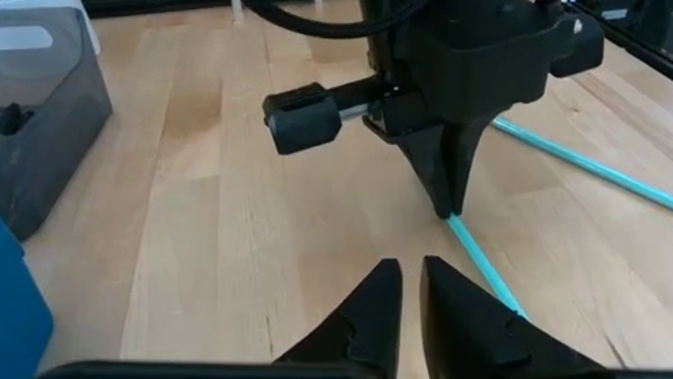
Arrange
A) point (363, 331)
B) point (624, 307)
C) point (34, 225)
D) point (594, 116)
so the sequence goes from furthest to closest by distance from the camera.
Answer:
point (594, 116)
point (34, 225)
point (624, 307)
point (363, 331)

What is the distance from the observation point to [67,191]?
324mm

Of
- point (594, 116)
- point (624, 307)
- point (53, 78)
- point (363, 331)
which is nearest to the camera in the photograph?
point (363, 331)

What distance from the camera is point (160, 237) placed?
283 mm

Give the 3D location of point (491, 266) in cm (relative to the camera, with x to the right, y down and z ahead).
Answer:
(8.9, 4.4, 24.7)

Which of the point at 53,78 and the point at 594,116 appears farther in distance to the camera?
the point at 53,78

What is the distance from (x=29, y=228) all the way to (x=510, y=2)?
1.001 ft

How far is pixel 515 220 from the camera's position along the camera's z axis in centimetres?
27.4

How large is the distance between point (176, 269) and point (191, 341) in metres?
0.052

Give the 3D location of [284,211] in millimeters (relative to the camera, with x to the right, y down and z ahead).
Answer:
(-34, 15, 295)

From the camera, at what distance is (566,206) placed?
28.1cm

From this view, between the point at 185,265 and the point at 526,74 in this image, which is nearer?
the point at 526,74

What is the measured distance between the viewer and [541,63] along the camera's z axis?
0.177 m

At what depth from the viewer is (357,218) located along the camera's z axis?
0.285 m

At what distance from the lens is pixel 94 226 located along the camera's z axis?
0.295 metres

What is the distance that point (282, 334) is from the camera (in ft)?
0.740

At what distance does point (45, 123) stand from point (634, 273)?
37.5 cm

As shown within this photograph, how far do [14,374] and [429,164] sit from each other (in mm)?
223

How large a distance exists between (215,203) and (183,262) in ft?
0.168

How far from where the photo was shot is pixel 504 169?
313mm

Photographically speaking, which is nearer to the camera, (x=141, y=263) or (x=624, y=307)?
(x=624, y=307)

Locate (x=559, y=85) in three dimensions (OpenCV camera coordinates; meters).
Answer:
(0.210, -0.098, 0.401)

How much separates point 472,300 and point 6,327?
0.212m
